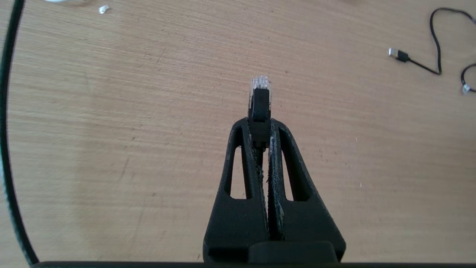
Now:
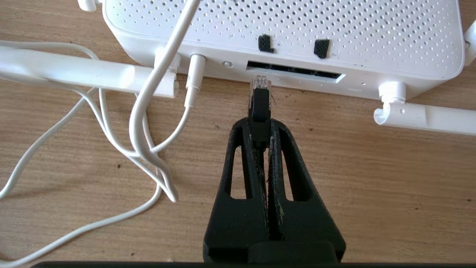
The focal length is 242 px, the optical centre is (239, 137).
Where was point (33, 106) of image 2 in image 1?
out of view
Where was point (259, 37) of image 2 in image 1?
out of view
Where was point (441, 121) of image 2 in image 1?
out of view
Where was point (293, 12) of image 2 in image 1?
out of view
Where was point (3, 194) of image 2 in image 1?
out of view
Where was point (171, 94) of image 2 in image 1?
out of view
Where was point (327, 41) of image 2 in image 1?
out of view
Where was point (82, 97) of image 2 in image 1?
out of view
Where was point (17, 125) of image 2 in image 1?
out of view
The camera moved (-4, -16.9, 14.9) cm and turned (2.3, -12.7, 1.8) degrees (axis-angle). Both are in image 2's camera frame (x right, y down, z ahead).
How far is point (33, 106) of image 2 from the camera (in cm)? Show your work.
Match in image 1: out of view, so can't triangulate
Depth ~ 14.1 cm
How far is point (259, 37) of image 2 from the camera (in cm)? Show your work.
Match in image 1: out of view, so can't triangulate
Depth ~ 12.3 cm
